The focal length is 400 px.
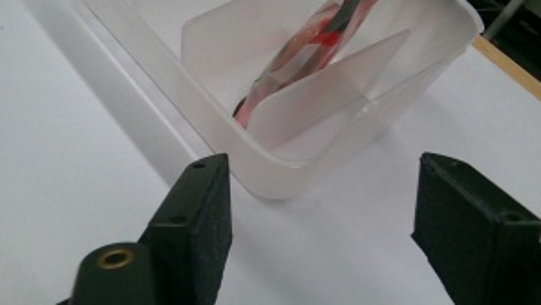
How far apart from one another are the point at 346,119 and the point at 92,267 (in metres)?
0.228

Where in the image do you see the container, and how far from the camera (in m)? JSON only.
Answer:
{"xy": [452, 13], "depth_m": 0.223}

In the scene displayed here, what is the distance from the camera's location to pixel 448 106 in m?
0.312

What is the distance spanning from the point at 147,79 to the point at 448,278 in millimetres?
220

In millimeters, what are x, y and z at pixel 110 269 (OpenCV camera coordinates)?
(-26, 19, 65)

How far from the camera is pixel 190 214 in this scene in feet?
0.243

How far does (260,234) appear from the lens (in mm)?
214

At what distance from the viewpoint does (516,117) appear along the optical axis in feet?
1.064

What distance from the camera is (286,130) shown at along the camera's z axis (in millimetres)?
232

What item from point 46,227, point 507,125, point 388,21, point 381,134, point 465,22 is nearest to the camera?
point 46,227

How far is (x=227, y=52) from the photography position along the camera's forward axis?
24.0 cm

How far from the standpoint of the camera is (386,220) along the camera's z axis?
0.782 feet

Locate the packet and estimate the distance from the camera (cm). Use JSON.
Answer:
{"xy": [333, 22], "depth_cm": 19.0}

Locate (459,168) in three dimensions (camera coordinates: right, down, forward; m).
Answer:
(0.043, 0.004, 0.087)

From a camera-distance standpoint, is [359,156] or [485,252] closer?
[485,252]

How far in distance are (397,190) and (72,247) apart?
18.7 cm

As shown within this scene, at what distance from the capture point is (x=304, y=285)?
204mm

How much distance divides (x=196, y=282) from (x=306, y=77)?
0.463 ft

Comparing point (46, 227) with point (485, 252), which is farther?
point (46, 227)
